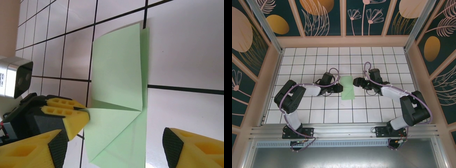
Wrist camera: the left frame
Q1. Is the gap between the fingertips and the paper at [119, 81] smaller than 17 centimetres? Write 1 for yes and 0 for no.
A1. 1

